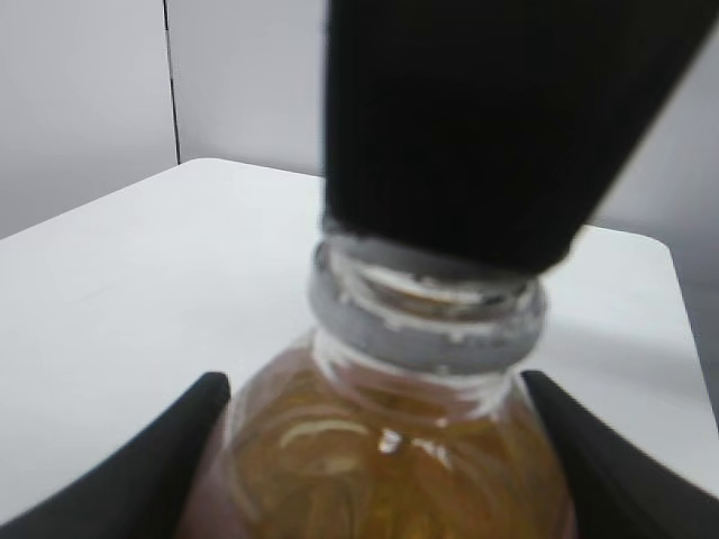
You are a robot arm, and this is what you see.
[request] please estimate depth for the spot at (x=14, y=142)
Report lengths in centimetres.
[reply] 48.7 cm
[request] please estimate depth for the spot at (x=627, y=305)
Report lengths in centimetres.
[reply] 39.0 cm
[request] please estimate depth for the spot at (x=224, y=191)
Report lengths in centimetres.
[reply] 53.4 cm
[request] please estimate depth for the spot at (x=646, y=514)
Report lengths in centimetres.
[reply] 6.9 cm
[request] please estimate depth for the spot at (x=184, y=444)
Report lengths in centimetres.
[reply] 9.2 cm
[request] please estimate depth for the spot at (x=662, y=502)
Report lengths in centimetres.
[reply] 7.2 cm
